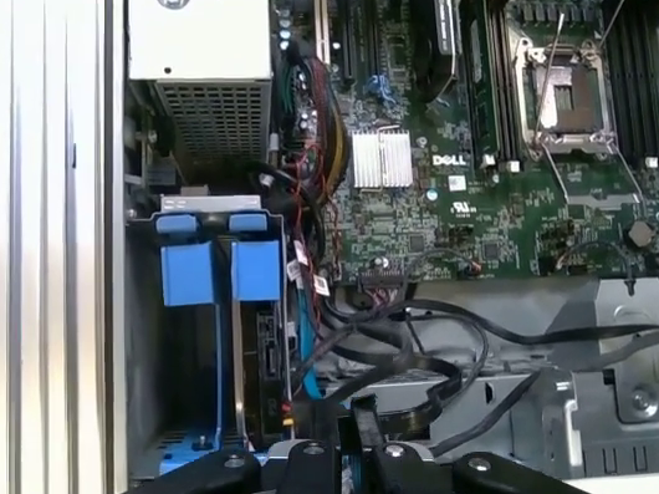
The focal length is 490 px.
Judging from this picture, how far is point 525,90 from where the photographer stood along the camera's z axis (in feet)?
1.326

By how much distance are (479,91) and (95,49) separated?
29.6cm

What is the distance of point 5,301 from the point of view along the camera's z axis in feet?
1.088

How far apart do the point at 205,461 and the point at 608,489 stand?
0.195 metres

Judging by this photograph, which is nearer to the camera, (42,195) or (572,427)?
(572,427)

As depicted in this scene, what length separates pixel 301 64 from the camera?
0.311 m

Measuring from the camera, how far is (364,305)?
0.363 meters

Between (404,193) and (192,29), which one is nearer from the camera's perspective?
(192,29)

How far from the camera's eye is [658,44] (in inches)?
16.78

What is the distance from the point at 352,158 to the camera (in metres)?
0.370

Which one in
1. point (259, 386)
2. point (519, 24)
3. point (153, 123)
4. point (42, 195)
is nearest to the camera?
point (259, 386)

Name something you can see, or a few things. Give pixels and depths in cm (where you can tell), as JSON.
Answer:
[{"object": "disk", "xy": [267, 376], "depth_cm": 21.4}, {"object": "motherboard", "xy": [490, 202], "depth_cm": 38.6}, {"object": "blue cable", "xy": [304, 339]}]

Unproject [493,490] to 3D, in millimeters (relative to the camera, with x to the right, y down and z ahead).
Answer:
(30, 45, 90)

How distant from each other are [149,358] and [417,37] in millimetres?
293

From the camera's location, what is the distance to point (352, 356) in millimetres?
337

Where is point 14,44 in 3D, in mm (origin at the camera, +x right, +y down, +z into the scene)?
(-239, -154, 365)

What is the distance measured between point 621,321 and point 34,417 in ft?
1.265

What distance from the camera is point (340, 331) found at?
33.3 centimetres
